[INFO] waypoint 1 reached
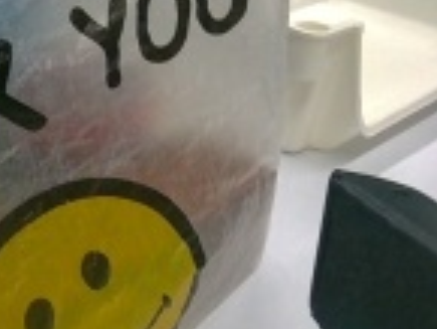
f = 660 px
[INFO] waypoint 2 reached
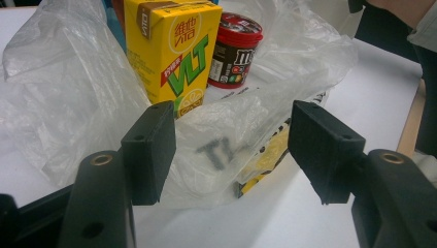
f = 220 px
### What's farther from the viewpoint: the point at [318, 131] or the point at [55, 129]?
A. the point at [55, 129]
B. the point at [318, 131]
A

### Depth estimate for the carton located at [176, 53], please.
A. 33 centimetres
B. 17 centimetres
B

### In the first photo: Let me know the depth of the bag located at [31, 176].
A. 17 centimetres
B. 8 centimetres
A

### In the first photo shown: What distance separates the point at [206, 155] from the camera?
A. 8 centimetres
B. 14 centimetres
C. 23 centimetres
C

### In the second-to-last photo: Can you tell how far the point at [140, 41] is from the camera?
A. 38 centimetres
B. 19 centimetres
B

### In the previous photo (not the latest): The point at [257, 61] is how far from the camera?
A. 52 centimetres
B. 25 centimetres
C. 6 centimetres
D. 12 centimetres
B

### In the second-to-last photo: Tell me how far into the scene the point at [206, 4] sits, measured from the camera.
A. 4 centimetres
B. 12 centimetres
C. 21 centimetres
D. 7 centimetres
C

